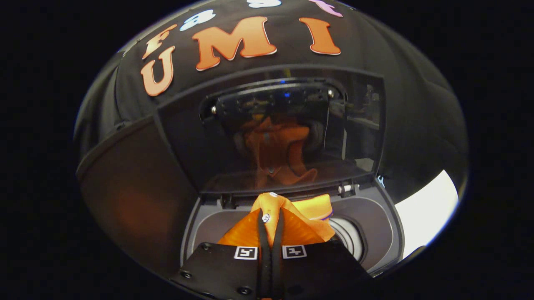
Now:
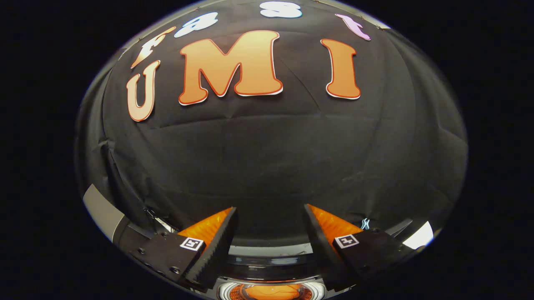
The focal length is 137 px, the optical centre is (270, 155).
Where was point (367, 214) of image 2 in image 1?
[378, 168]
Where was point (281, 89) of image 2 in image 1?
[275, 50]
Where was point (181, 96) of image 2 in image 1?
[198, 64]
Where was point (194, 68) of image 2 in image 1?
[207, 45]
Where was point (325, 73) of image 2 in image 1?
[307, 39]
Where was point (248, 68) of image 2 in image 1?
[248, 40]
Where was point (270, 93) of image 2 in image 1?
[268, 53]
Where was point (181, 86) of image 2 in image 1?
[198, 58]
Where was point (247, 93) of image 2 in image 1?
[251, 55]
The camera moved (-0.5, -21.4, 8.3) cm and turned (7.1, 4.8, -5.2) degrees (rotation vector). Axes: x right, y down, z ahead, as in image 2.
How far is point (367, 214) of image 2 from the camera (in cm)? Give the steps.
Match in image 1: (378, 168)
Lens distortion: too large to triangulate
Depth ≈ 71.2 cm
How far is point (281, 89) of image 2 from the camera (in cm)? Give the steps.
Match in image 1: (275, 50)
Lens distortion: too large to triangulate
Depth ≈ 39.4 cm
